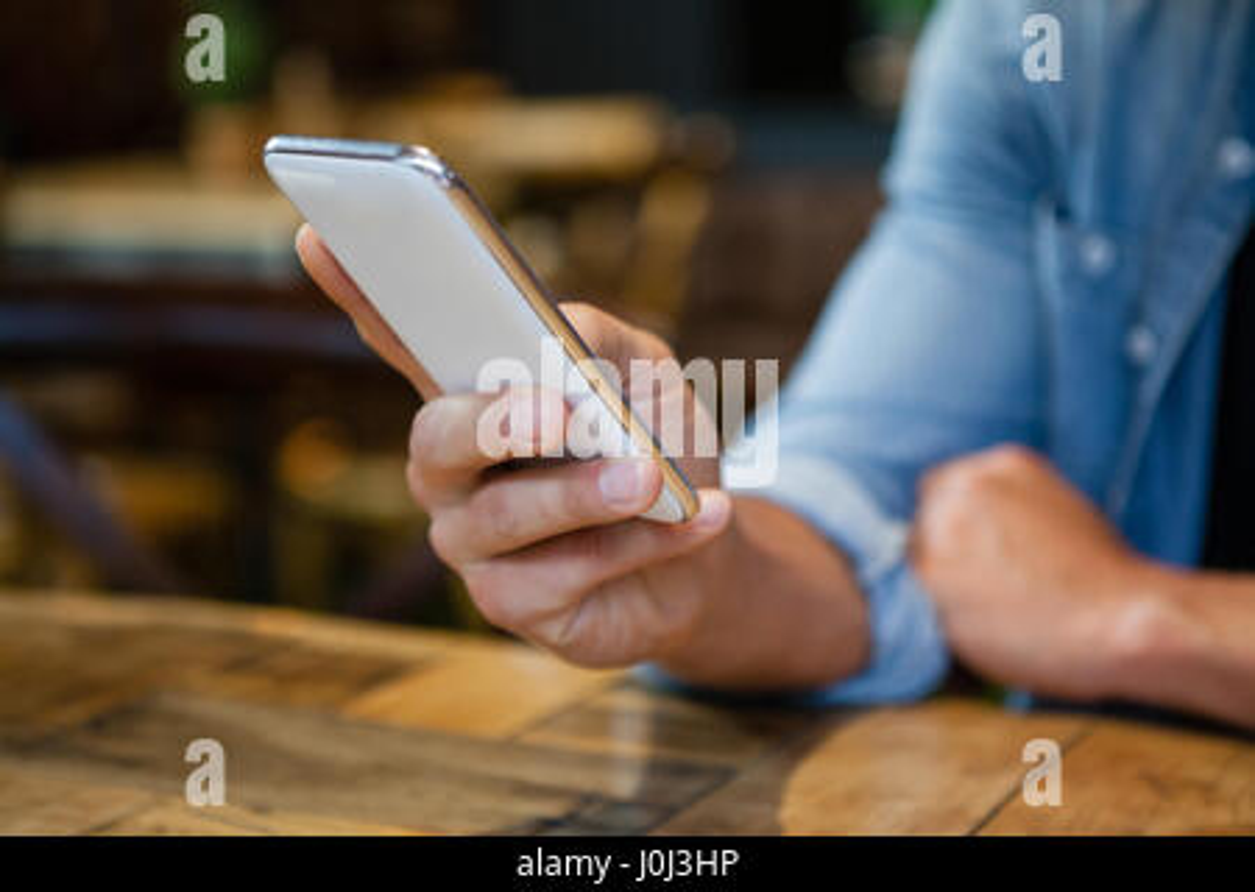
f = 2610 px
Is the spot at pixel (383, 268) or the spot at pixel (785, 723) the nearer one?
Answer:
The spot at pixel (383, 268).
From the camera's point of view, which is nearer: the spot at pixel (428, 689) or the white smartphone?
Answer:
The white smartphone.
Depth of the spot at pixel (771, 564) from the viewer? A rough figure will do.
Answer:
Approximately 80 cm.
